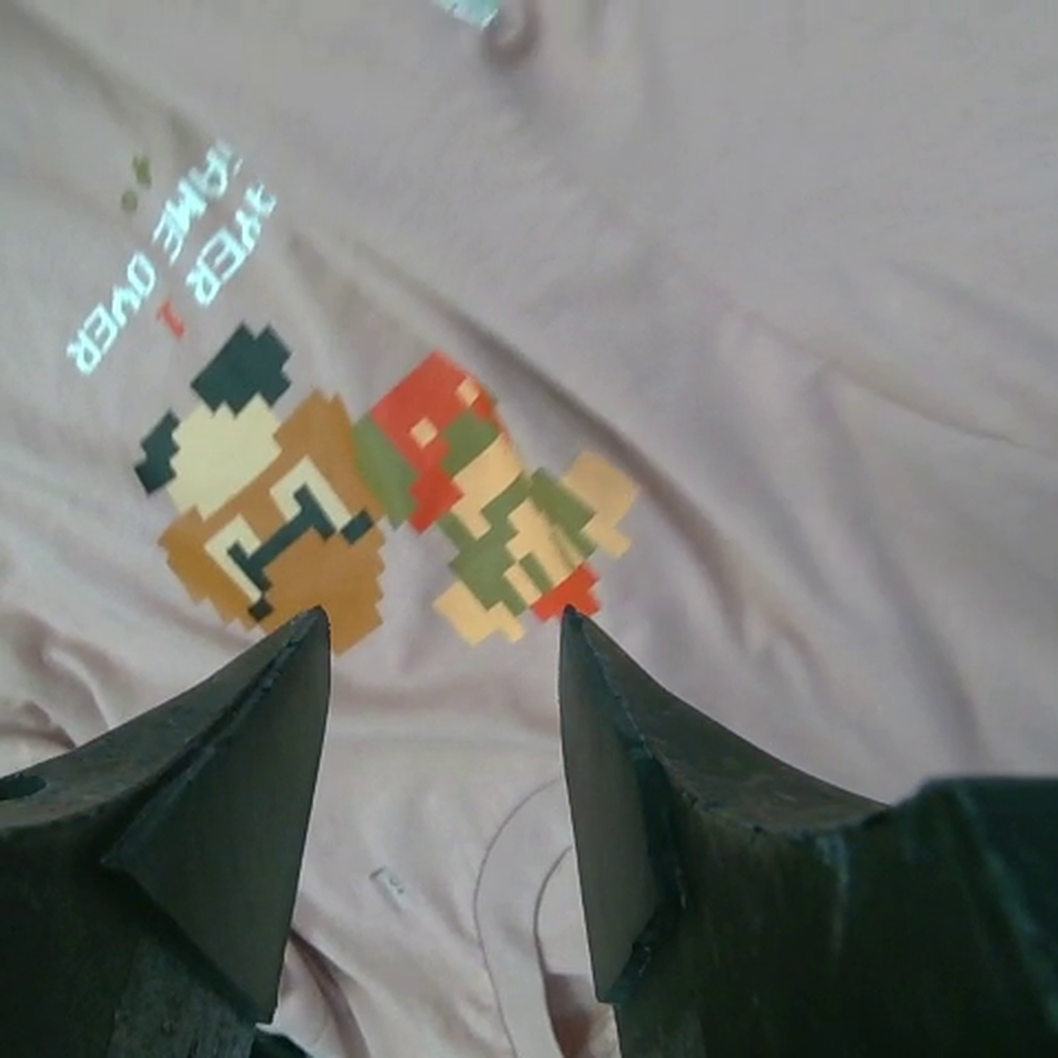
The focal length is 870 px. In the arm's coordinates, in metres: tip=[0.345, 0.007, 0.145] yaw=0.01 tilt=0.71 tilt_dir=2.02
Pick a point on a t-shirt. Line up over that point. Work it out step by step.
T-shirt: at (721, 329)
Spot straight below the gripper: (608, 483)
Gap right in the picture ≈ 0.031 m
Gap up in the picture ≈ 0.048 m
Picture right, in the arm's axes = (cos(yaw), sin(yaw)) = (cos(0.01), sin(0.01)) = (1.000, 0.010)
Picture up, in the arm's axes = (-sin(yaw), cos(yaw)) = (-0.010, 1.000)
Move = gap right · picture right + gap up · picture up = 0.031 · (1.000, 0.010) + 0.048 · (-0.010, 1.000) = (0.031, 0.048) m
Goal = tip + move = (0.345, 0.007) + (0.031, 0.048) = (0.376, 0.055) m
Distance to move = √(0.031² + 0.048²) = 0.057 m
Lined up before the move (within 0.02 m)? 0.057 ≥ 0.02, so no
